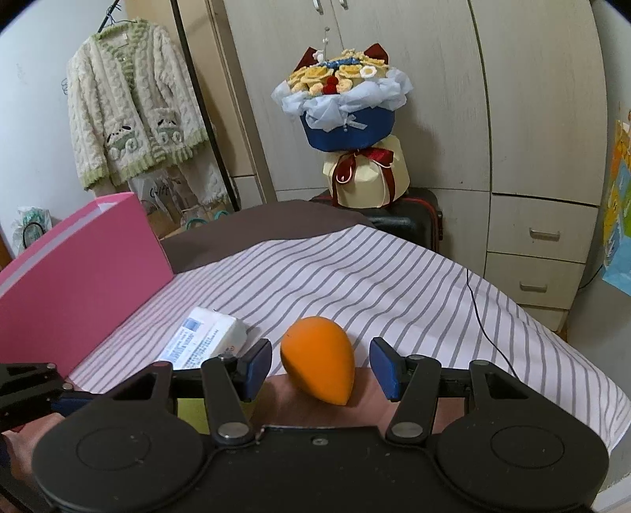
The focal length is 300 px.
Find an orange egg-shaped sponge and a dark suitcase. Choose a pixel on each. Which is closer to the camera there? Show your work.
Orange egg-shaped sponge: pixel (316, 349), depth ~ 14.9 cm
Dark suitcase: pixel (415, 218), depth ~ 61.7 cm
Depths: 14.9 < 61.7
Closer to the camera: orange egg-shaped sponge
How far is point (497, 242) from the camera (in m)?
0.740
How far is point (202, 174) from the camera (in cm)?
111.8
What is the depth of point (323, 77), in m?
0.460
